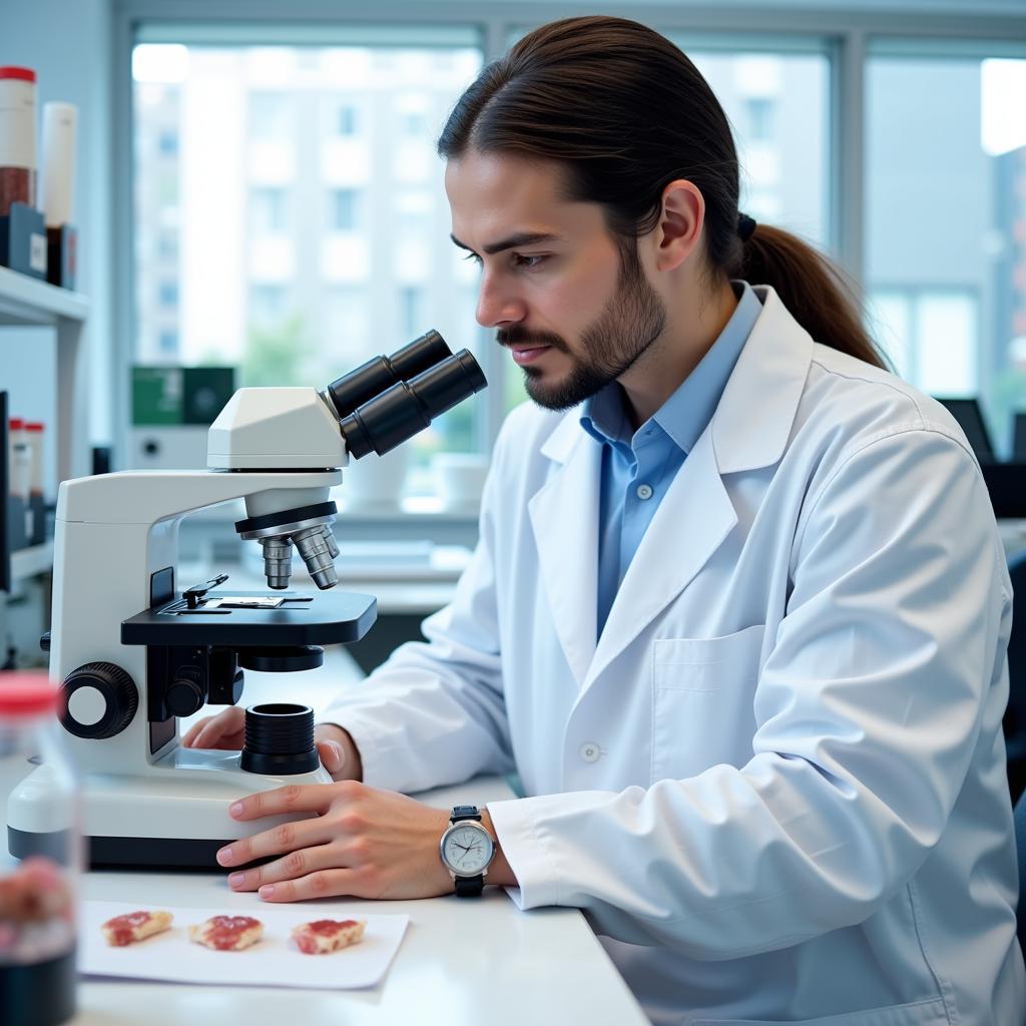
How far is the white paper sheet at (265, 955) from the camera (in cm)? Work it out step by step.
Edges: (80, 936), (399, 951)
True span ≈ 21.8 cm
Span in the image = √((399 - 80)² + (951 - 936)²) = 319 px
Focal length ≈ 1120 px
Distance from the camera = focal length · true span / span in the image = 1120 · 21.8 / 319 = 76.5 cm
